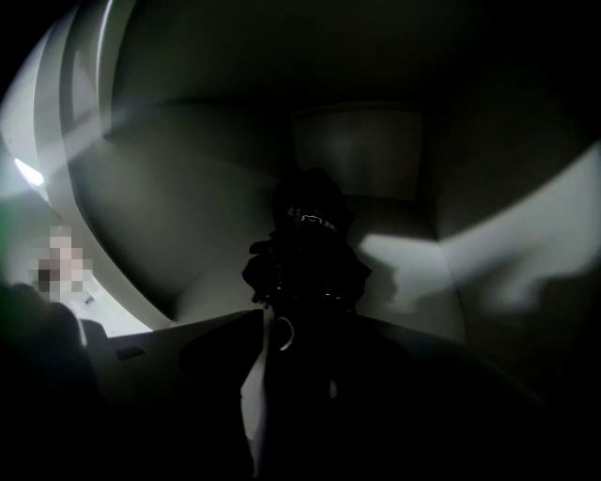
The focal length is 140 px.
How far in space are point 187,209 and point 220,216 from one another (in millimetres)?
49

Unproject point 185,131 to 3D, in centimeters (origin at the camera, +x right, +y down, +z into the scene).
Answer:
(-13.0, -12.3, 11.0)

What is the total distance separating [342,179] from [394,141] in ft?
0.493

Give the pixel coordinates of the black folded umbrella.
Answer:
(307, 249)

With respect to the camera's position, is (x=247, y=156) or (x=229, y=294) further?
(x=247, y=156)

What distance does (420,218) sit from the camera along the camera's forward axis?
22.2 cm

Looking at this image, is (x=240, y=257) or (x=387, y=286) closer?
(x=387, y=286)

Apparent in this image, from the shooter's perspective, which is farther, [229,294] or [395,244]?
[395,244]

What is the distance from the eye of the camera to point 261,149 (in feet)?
0.747

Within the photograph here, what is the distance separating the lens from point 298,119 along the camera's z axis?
0.943 ft

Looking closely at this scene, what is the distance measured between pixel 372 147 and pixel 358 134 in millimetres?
41

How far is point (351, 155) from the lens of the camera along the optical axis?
29.0 centimetres

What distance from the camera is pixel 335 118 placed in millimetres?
258

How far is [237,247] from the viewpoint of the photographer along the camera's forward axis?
0.717 feet

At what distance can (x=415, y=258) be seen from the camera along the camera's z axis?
6.18 inches

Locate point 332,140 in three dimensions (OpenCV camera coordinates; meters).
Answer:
(0.075, -0.231, 0.287)

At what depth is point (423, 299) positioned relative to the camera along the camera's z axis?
0.112m

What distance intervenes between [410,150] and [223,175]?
36.2cm
